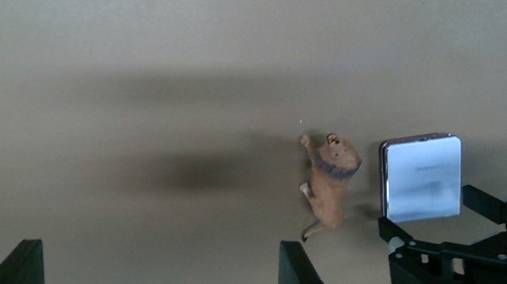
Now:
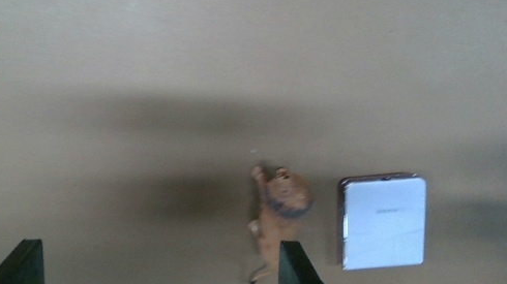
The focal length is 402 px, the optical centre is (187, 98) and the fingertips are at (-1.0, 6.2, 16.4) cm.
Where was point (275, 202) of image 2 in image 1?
[328, 165]
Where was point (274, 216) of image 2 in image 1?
[326, 177]
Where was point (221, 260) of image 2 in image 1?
[276, 220]
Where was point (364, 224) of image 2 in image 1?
[405, 181]
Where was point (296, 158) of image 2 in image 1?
[341, 125]
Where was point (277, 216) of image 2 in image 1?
[329, 177]
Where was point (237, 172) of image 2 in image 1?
[286, 140]
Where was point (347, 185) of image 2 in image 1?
[387, 147]
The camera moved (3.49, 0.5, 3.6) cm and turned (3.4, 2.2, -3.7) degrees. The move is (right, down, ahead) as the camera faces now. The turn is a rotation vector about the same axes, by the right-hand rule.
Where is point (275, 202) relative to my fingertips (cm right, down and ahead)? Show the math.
Match in image 1: (328, 165)
Lens distortion: small
Corrected for the turn = (328, 165) rotated by (-3.4, -2.2, 3.7) degrees = (307, 197)
Parallax in x = 307 - 275 = 32 px
Pixels from centre = 307 - 187 = 120 px
Depth = (focal length · move right - pixels from centre · move ahead) / parallax = (402 · 3.49 - 120 · 3.6) / 32 = (1402.98 - 432) / 32 = 970.98 / 32 = 30.3 cm
Right of the camera = (x - centre x) · depth / focal length = (275 - 187) · 30.3 / 402 = 6.6 cm
Down from the camera = (y - centre y) · depth / focal length = (202 - 98) · 30.3 / 402 = 7.8 cm
From the fingertips = (right, down, depth) - fingertips = (6.6, 7.8, 30.3) - (-1.0, 6.2, 16.4) = (7.6, 1.6, 13.9) cm
Between the fingers? no
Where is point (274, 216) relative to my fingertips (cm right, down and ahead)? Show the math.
Match in image 1: (326, 177)
Lens distortion: small
Corrected for the turn = (326, 177) rotated by (-3.4, -2.2, 3.7) degrees = (305, 209)
Parallax in x = 305 - 274 = 31 px
Pixels from centre = 305 - 187 = 118 px
Depth = (focal length · move right - pixels from centre · move ahead) / parallax = (402 · 3.49 - 118 · 3.6) / 31 = (1402.98 - 424.8) / 31 = 978.18 / 31 = 31.6 cm
Right of the camera = (x - centre x) · depth / focal length = (274 - 187) · 31.6 / 402 = 6.8 cm
Down from the camera = (y - centre y) · depth / focal length = (216 - 98) · 31.6 / 402 = 9.3 cm
From the fingertips = (right, down, depth) - fingertips = (6.8, 9.3, 31.6) - (-1.0, 6.2, 16.4) = (7.8, 3.1, 15.2) cm
Between the fingers? no
